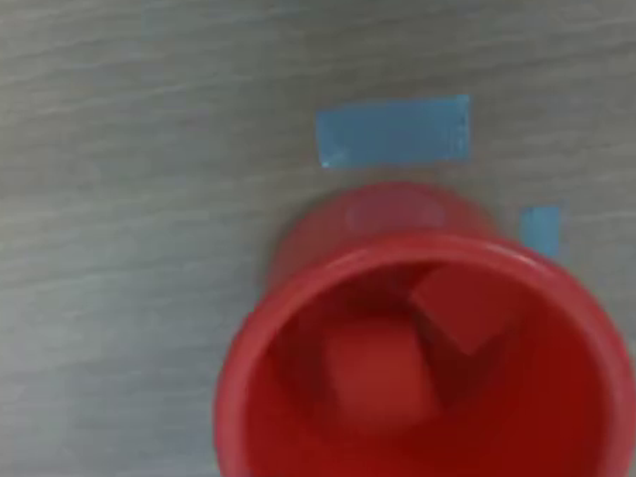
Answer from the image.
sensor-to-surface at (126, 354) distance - 27.1 cm
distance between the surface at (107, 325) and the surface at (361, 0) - 12.5 cm
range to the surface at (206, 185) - 25.3 cm
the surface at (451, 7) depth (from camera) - 23.8 cm
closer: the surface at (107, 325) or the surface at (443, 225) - the surface at (443, 225)
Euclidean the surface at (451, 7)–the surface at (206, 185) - 8.5 cm
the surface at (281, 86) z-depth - 24.4 cm
